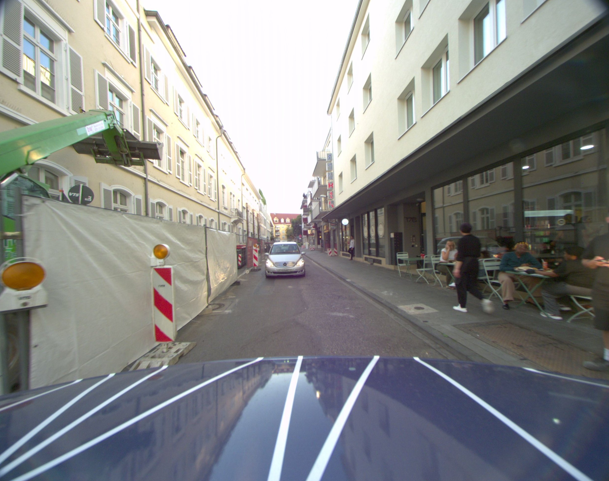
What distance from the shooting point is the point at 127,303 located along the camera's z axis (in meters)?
2.63

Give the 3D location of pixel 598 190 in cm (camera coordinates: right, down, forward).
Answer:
(1564, -266, 1229)

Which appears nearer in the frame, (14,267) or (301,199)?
(14,267)

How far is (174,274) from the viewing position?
3623mm

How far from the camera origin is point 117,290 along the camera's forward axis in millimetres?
2525

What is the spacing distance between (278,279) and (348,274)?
133 inches

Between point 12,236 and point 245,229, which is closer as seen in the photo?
point 12,236

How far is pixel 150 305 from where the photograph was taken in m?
2.86

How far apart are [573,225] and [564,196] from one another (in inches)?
112

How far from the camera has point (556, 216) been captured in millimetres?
7724

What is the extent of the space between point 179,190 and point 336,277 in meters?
11.2

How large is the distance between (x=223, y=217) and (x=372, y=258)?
16867 mm

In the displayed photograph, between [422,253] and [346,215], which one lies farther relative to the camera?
[346,215]

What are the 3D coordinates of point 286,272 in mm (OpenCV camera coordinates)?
(-773, 1326, 9261)

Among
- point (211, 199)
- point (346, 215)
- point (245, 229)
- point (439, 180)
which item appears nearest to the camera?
point (439, 180)

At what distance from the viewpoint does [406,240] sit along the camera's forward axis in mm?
10512

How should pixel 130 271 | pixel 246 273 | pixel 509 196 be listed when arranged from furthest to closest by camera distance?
pixel 246 273 > pixel 509 196 > pixel 130 271

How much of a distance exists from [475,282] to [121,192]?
12085 mm

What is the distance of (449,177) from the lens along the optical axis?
6.67 meters

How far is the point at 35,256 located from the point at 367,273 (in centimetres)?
1027

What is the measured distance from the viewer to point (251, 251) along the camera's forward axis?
1345cm

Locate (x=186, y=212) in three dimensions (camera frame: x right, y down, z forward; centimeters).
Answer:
(-803, -189, 1511)

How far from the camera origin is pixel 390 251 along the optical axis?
1092cm
